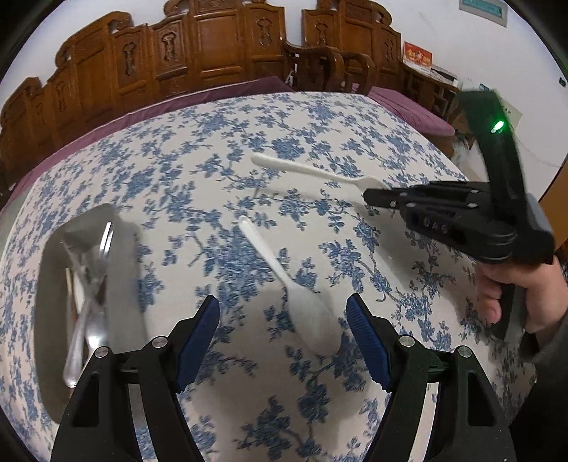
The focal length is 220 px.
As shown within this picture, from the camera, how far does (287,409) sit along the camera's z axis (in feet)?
0.422

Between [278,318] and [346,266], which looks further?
[346,266]

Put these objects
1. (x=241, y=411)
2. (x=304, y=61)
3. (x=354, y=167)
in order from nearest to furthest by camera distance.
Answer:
1. (x=241, y=411)
2. (x=354, y=167)
3. (x=304, y=61)

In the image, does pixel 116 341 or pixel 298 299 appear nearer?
pixel 116 341

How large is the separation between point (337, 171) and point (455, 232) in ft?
0.680

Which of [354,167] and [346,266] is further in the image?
[354,167]

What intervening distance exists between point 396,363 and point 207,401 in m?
0.142

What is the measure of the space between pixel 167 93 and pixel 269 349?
1.190 meters

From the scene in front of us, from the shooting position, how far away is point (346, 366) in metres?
0.149

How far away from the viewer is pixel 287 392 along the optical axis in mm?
137

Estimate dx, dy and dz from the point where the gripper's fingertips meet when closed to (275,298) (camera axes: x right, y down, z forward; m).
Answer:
(-0.007, 0.013, 0.051)

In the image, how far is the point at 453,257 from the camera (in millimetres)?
211

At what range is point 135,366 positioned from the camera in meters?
0.062

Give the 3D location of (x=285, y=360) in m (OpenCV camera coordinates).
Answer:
(0.001, 0.092, 0.152)

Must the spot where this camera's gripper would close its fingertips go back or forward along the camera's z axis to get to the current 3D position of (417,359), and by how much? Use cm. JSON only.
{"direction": "back", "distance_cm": 6.8}

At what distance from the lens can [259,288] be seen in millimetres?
186

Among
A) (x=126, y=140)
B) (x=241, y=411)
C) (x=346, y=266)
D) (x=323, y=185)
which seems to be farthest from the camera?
(x=126, y=140)

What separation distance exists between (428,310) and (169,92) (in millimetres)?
1248

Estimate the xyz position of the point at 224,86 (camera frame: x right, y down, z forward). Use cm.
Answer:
(-29.0, -75.7, 83.8)

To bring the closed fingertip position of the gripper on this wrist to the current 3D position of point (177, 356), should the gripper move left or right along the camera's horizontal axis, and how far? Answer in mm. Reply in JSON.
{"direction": "left", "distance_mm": 41}

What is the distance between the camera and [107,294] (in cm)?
11.6

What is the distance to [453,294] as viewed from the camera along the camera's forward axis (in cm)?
18.4

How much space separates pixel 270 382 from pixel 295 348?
0.035 m

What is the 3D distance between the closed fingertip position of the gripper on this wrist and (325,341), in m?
0.062

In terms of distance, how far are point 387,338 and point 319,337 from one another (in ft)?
0.294

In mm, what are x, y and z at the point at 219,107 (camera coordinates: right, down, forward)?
(-147, -304, 413)

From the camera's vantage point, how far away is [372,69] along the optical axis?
51.9cm
